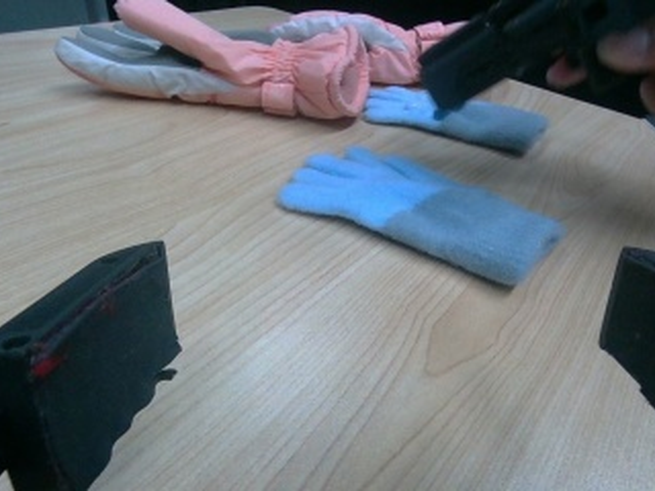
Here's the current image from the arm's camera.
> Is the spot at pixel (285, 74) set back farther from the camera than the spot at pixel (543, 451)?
yes
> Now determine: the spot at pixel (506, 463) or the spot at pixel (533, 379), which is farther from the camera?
the spot at pixel (533, 379)
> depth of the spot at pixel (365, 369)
It's roughly 0.152 m from the lens.
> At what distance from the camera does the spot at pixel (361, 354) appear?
Roughly 0.157 m from the viewpoint.
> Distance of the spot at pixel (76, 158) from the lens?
Around 0.248 m.
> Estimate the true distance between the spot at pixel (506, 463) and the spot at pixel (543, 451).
They're about 0.014 m apart.
